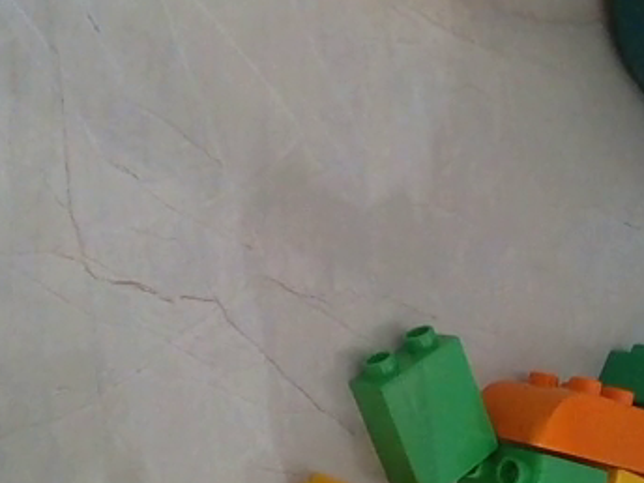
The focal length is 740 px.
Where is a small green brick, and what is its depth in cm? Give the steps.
Position in the image: (416, 392)
Edge pixels: (371, 435), (479, 391)
Apparent size = √((479 − 371)² + (435 − 391)²) = 117 px
Real size ≈ 3.4 cm
Depth = focal length × real size ÷ apparent size = 740 × 3.4 ÷ 117 = 21.5 cm
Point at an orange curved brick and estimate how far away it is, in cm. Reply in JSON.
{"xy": [583, 420], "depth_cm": 21.5}
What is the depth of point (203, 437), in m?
0.192
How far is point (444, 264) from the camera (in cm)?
23.1
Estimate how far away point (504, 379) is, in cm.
24.3
